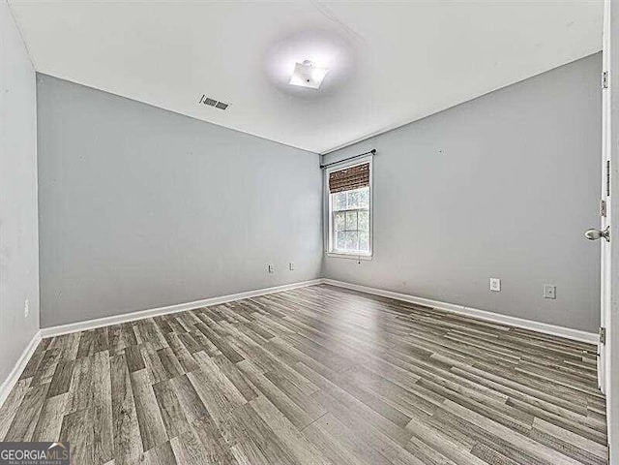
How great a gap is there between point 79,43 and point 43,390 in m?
2.49

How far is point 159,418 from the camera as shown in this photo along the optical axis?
1323 mm

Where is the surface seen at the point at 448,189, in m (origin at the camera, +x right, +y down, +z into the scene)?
(1.68, -0.52, 3.12)

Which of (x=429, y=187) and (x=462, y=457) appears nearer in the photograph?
(x=462, y=457)

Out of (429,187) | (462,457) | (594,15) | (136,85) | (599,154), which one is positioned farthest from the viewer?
(429,187)

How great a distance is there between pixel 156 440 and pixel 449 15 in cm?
301

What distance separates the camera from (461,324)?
104 inches

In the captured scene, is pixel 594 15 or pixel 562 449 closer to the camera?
pixel 562 449

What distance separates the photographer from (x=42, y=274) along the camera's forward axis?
7.75ft

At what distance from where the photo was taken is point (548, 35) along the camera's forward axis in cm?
197

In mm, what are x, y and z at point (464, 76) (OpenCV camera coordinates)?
(1483, -1492, 2469)

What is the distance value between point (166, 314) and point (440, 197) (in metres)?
3.59

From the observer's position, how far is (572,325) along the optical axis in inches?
89.4

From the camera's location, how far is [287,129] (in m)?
3.73

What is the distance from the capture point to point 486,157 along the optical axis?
9.14 ft

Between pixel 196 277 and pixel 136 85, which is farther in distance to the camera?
pixel 196 277

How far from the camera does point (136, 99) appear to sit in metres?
2.88

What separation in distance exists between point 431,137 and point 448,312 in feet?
7.06

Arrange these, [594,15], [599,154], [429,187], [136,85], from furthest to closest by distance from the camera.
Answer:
[429,187], [136,85], [599,154], [594,15]

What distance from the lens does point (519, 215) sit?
2.57m

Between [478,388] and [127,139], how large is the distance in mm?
3829

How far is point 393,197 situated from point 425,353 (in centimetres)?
226

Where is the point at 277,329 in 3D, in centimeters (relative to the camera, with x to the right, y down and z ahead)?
(-32, 96, 254)
